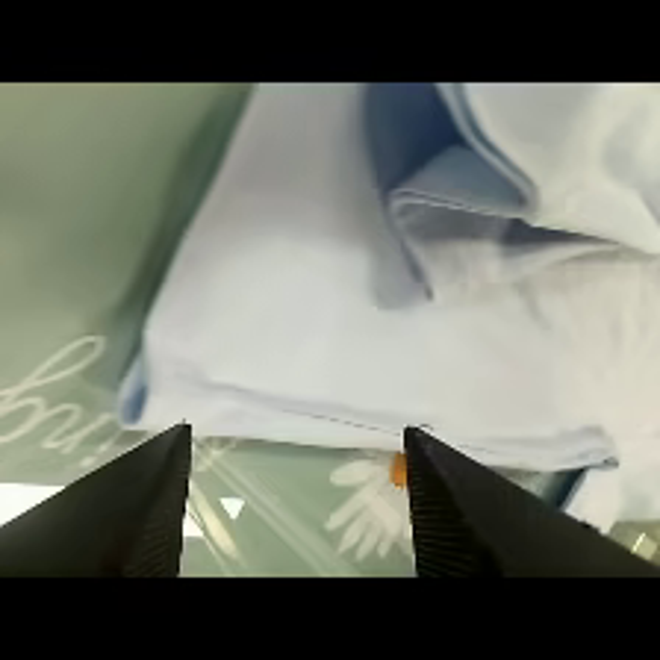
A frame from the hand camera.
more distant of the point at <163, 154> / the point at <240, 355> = the point at <240, 355>
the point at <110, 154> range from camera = 0.19 metres
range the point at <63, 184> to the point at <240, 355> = 0.09 metres
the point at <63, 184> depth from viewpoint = 0.18 metres
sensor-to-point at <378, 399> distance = 0.31 metres
